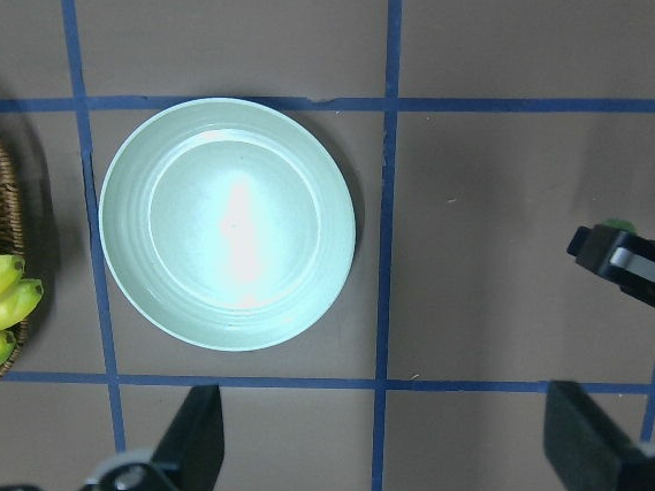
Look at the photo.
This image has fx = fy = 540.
**What's the minimum gripper opening that fits around the plate seen at (228, 222)?**
19.6 centimetres

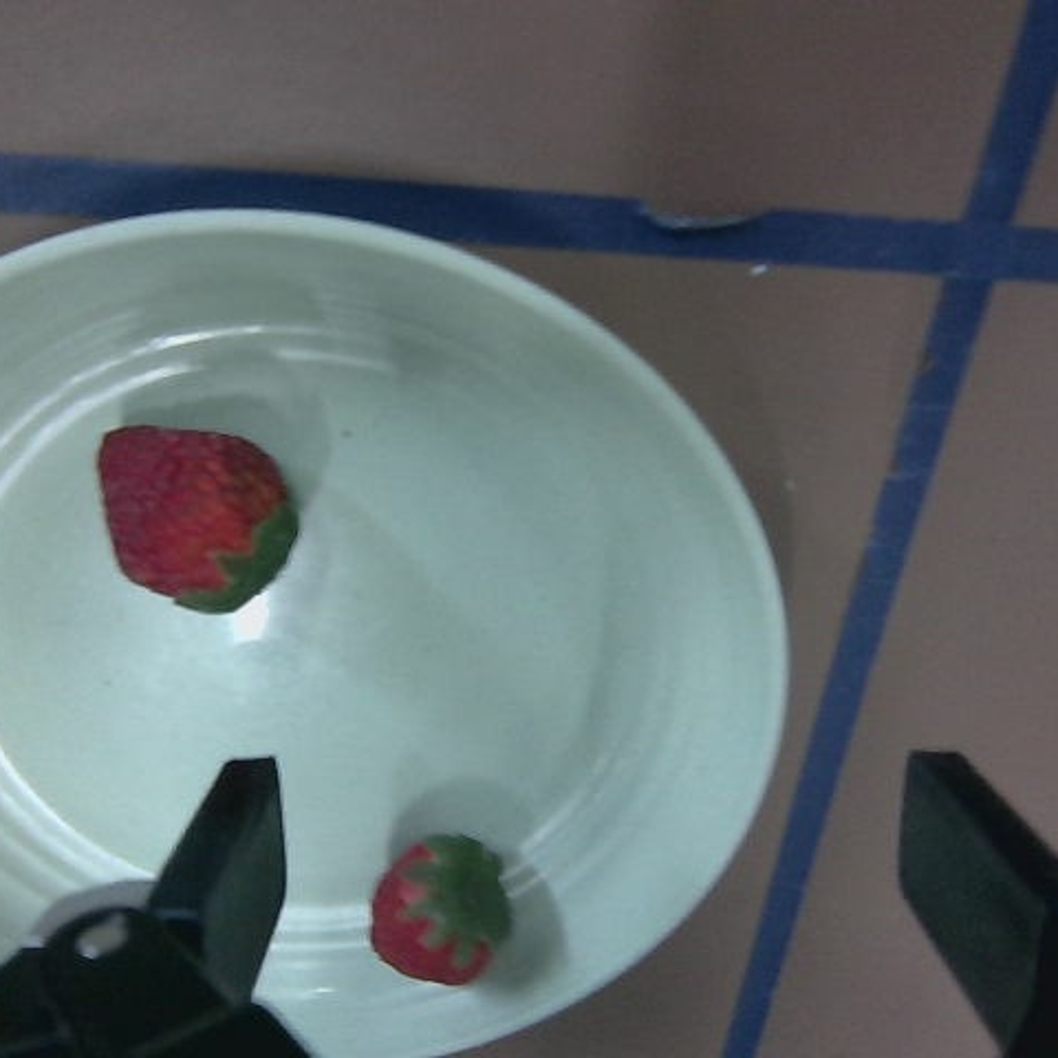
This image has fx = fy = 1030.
**What's the minimum gripper opening that fits around the small red strawberry seen at (201, 519)?**
3.3 centimetres

